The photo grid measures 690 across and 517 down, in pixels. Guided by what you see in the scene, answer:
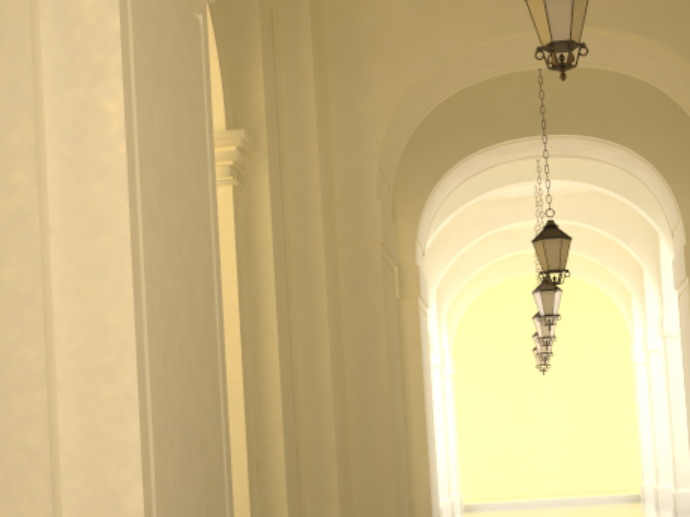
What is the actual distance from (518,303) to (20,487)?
3562 cm

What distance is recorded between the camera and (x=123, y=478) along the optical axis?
4.68 m

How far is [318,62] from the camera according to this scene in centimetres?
1306

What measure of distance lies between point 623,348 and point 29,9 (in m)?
35.6

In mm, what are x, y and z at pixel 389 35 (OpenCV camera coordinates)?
(458, -2262, 13650)

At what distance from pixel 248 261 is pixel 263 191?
25.1 inches

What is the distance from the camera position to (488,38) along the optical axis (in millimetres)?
13508

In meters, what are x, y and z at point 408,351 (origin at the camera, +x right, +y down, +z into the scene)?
(0.86, 1.26, 17.65)

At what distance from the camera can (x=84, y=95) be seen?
16.1 feet

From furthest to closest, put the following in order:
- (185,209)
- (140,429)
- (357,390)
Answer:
1. (357,390)
2. (185,209)
3. (140,429)

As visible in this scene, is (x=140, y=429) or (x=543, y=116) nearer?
(x=140, y=429)

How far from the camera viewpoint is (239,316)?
11258 mm

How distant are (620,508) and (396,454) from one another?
1741 cm

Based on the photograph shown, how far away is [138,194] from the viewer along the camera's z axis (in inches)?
196

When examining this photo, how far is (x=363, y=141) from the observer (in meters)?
13.5

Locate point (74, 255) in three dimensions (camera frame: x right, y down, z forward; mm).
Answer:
(-977, -6, 4824)

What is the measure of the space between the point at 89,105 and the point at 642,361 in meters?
30.0

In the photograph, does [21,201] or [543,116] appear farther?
[543,116]

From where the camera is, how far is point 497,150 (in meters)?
18.3

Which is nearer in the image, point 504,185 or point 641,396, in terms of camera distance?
point 504,185

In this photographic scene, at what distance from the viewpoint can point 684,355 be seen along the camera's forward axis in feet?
59.5

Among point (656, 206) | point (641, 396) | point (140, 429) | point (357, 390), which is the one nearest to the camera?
point (140, 429)

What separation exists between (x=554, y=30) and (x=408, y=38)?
411cm
